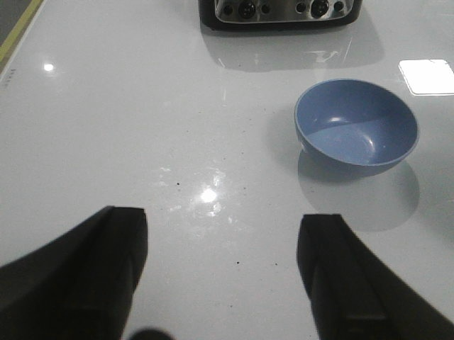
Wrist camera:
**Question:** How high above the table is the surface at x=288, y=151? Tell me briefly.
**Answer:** It's 0 mm up.

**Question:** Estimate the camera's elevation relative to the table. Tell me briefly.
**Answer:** The camera is at 342 mm.

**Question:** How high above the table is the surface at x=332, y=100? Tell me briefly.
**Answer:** It's 32 mm up.

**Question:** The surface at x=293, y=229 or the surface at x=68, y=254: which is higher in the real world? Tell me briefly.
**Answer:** It's the surface at x=68, y=254.

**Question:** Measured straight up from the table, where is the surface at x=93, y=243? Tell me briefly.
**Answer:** It's 256 mm up.

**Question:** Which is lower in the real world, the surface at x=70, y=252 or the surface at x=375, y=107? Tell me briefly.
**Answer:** The surface at x=375, y=107 is lower.

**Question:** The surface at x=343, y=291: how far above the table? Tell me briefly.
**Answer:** It's 261 mm up.

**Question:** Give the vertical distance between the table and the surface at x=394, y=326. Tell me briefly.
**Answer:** It's 267 mm up.

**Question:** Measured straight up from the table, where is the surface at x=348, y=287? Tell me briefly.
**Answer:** It's 261 mm up.

